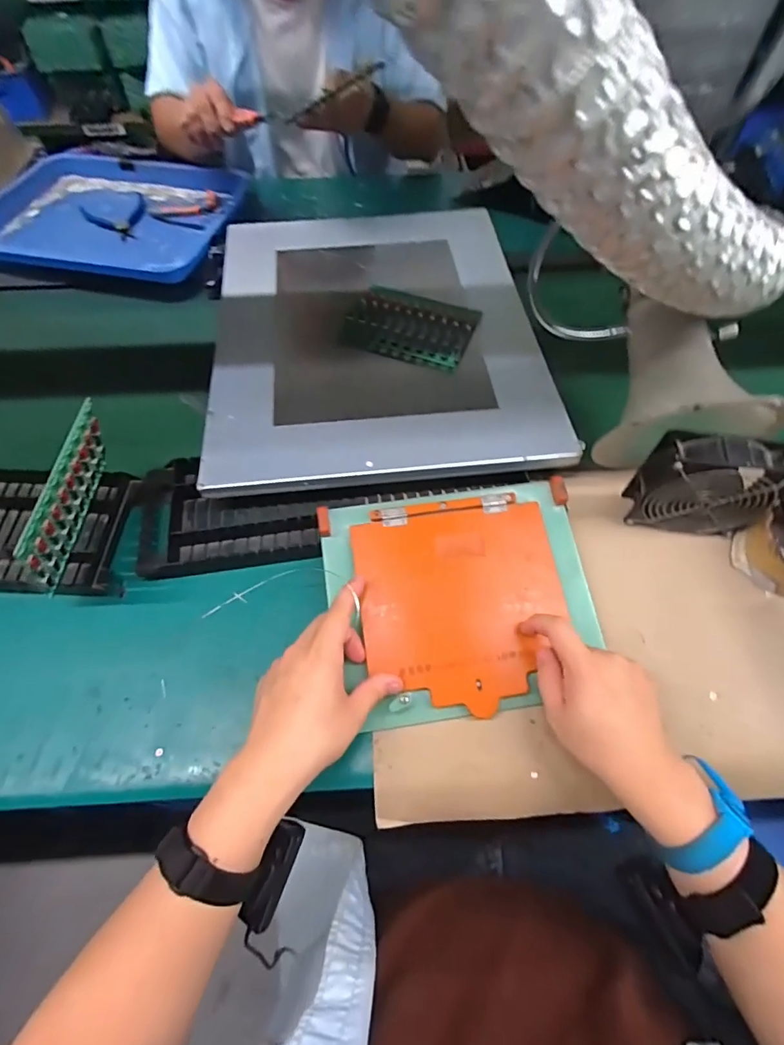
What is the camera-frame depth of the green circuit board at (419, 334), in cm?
63.9
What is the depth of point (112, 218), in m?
0.856
